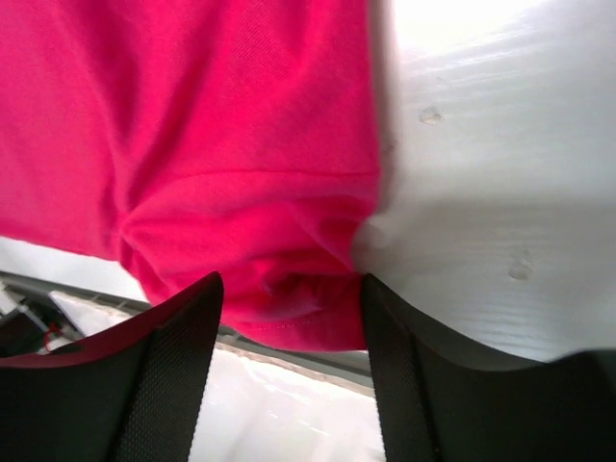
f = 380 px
### How far is the spot at pixel column 571, row 284 from the spot at pixel column 142, row 75 (centimetres)?
15.2 cm

### Give the 3D distance separating the spot at pixel column 387, row 183 and the spot at pixel column 200, row 347. (Unit: centimetres)
7.6 cm

### Can you tell if the spot at pixel column 46, row 423 is closer to the camera than the spot at pixel column 142, row 75? Yes or no?
yes

### How far into the scene is the spot at pixel column 116, row 144, counting from the camera (centimetres)?
15.2 cm

